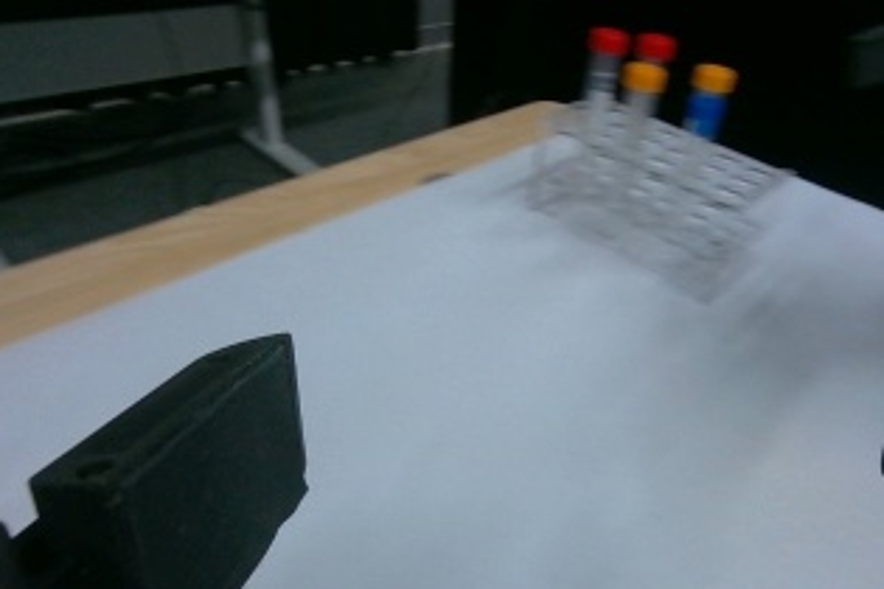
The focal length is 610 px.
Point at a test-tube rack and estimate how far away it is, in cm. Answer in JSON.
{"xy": [646, 186], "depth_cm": 39.5}
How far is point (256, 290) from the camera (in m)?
0.35
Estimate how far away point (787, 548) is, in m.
0.27
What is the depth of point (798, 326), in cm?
39.4
